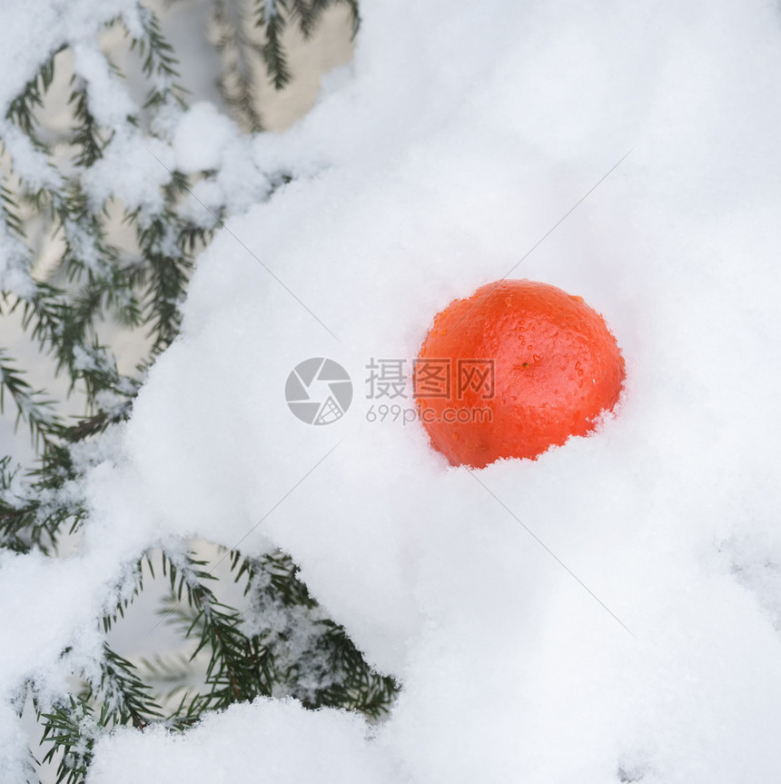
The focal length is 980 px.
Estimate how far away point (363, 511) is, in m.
0.318
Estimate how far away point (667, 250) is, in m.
0.329
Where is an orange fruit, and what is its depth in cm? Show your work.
Location: (514, 372)
Endpoints: (418, 409), (612, 336)
Size in pixels = sqrt((612 - 418)^2 + (409 - 336)^2) = 207 px
Real size ≈ 6.2 cm
Depth = focal length * real size / size in pixels = 980 * 6.2 / 207 = 29.4 cm
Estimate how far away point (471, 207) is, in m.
0.342
